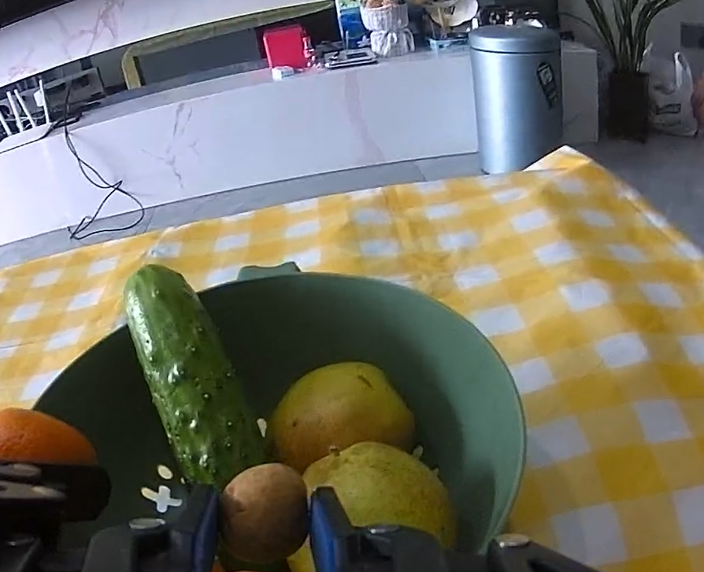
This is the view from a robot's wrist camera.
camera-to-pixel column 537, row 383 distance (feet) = 1.0
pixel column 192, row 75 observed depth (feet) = 5.9
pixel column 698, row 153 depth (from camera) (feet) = 5.5
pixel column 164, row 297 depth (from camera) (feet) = 0.8
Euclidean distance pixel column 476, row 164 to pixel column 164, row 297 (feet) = 5.1
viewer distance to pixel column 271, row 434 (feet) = 0.8
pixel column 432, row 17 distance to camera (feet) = 5.6
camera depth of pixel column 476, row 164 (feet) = 5.5
